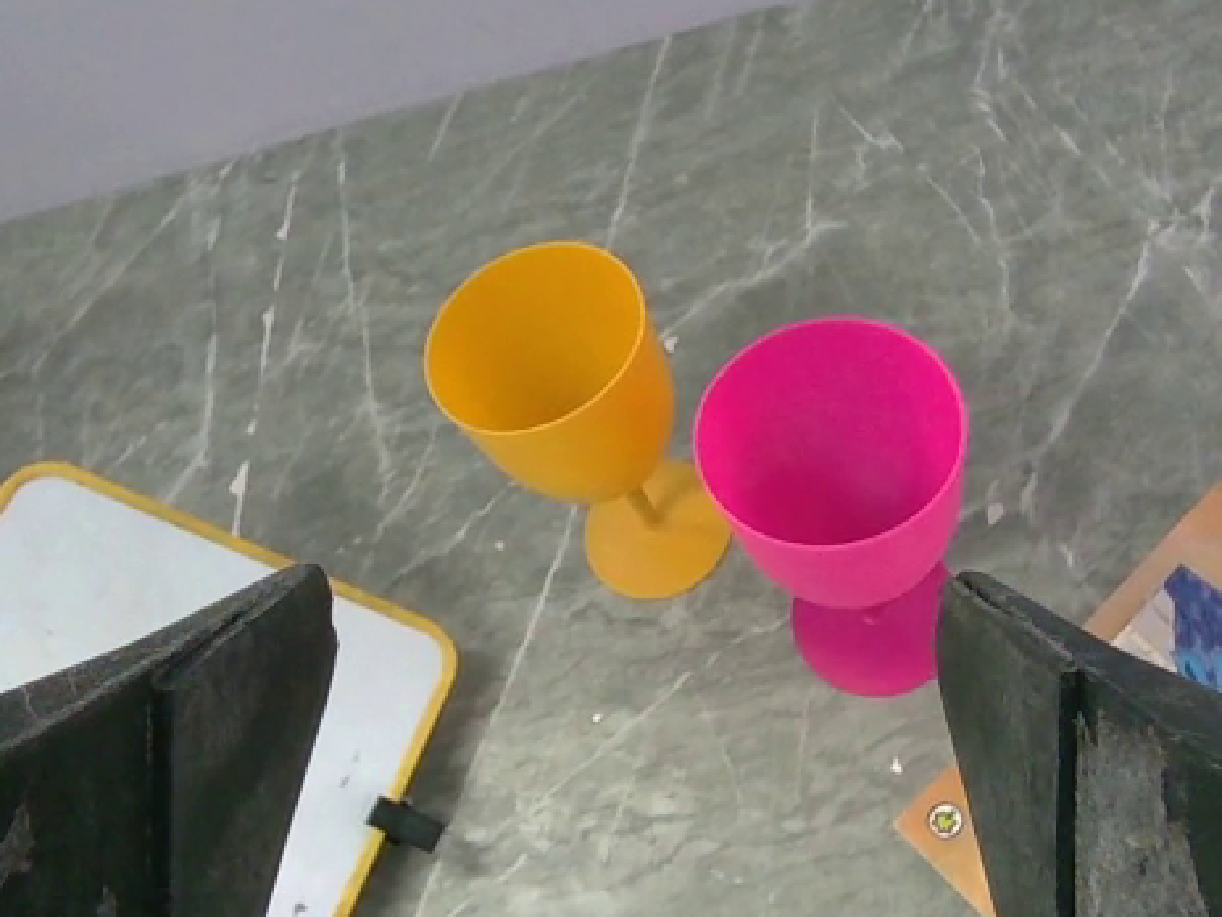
To give the pink plastic goblet at (830,430) more sideways clearance from the orange plastic goblet at (543,354), which way should the pink plastic goblet at (830,430) be slid in the image, right or left?
Answer: Right
For a person standing opposite the camera and facing it, which side of the pink plastic goblet at (830,430) is the orange plastic goblet at (543,354) on from their point of view, right or left?
Answer: Right
